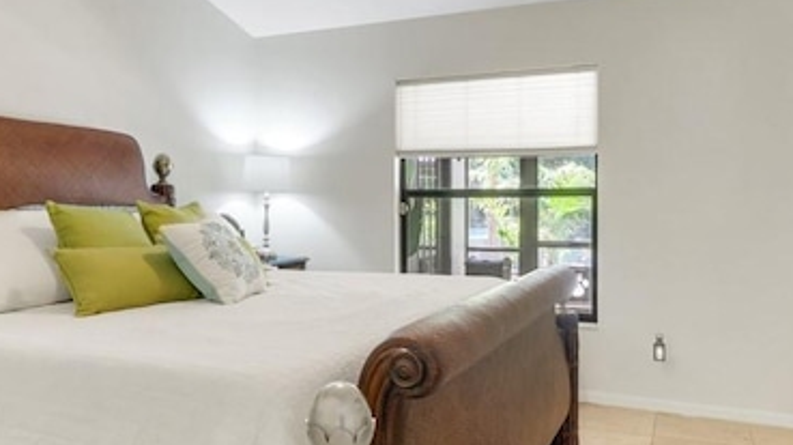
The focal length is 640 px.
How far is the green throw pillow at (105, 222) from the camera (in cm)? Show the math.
Edge pixels: (51, 225), (145, 230)
Real span ≈ 33.9 cm
Apparent span = √((145 - 51)² + (230 - 225)²) = 94 px
Depth = focal length × real span / apparent span = 640 × 33.9 / 94 = 230.8 cm
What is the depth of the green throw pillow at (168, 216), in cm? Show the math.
Edge pixels: (139, 215), (205, 215)
Real span ≈ 26.7 cm
Apparent span = 205 - 139 = 66 px
Depth = focal length × real span / apparent span = 640 × 26.7 / 66 = 258.9 cm
